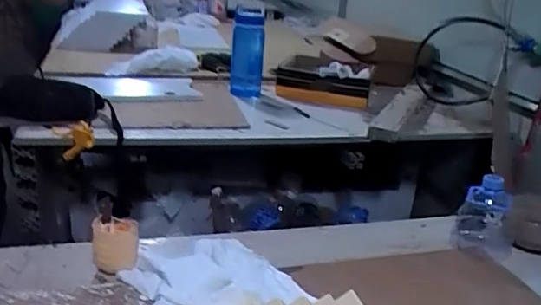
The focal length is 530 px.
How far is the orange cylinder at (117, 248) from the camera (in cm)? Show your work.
Opposite edges: (113, 216), (113, 274)
Physical span ≈ 8.0 cm
Apparent span = 274 − 216 = 58 px
Distance from the camera = focal length × physical span / apparent span = 530 × 8.0 / 58 = 73.1 cm
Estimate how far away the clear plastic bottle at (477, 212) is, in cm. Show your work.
Opposite edges: (495, 174), (496, 260)
Physical span ≈ 13.4 cm
Apparent span = √((496 − 495)² + (260 − 174)²) = 86 px
Distance from the camera = focal length × physical span / apparent span = 530 × 13.4 / 86 = 82.6 cm
